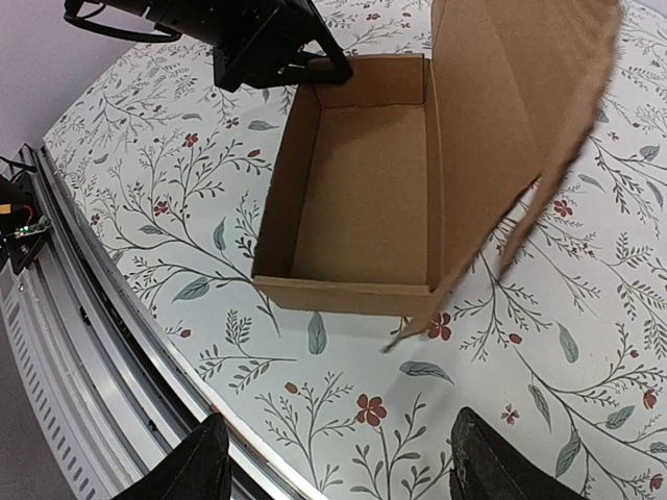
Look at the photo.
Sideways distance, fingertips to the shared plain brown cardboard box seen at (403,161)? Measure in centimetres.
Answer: Right by 5.0 cm.
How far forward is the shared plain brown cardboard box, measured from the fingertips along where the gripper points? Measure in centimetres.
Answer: 19.3 cm.
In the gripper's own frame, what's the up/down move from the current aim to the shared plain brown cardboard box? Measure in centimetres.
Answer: Up by 3.9 cm.
